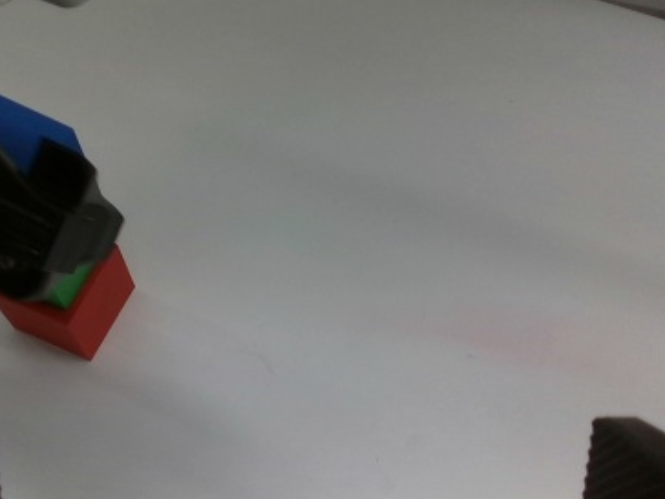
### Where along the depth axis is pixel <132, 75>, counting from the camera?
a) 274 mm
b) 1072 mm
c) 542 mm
c) 542 mm

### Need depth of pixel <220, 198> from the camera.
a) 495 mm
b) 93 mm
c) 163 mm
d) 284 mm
a) 495 mm

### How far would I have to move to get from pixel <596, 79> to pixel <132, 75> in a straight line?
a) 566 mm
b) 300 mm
b) 300 mm

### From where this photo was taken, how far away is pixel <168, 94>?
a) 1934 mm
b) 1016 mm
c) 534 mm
c) 534 mm

